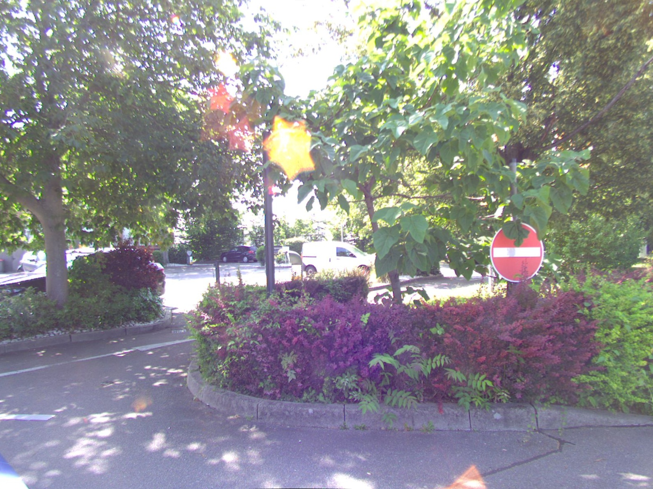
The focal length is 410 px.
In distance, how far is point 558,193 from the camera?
12.1ft

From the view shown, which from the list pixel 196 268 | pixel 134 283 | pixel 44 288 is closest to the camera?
pixel 44 288

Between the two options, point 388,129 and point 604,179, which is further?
point 604,179

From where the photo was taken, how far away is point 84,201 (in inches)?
415

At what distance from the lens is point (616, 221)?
24.0ft

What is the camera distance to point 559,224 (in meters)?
3.75

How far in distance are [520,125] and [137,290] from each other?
9.09 meters

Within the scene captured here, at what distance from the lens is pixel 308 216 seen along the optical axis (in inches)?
1722

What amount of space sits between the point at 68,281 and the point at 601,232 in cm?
1404

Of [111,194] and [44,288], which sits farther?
[111,194]

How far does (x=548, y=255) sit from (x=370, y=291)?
4.33 m

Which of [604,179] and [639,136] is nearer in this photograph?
[604,179]

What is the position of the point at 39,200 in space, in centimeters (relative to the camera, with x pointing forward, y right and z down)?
(783, -574, -86)

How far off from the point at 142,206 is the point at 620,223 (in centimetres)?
923

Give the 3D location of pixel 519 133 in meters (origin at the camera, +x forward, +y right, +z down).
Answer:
(3.58, 1.64, -0.92)

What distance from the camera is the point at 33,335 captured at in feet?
23.2

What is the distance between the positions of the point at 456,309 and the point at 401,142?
17.6 feet

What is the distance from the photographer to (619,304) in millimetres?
3227

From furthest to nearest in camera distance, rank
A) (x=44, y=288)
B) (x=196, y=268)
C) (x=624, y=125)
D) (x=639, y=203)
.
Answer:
(x=196, y=268)
(x=44, y=288)
(x=639, y=203)
(x=624, y=125)

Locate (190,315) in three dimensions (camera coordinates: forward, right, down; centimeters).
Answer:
(1099, -374, 189)

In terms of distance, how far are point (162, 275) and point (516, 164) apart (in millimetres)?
8838

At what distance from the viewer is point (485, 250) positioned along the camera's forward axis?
14.3 ft

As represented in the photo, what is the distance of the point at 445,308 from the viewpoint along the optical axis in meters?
8.20
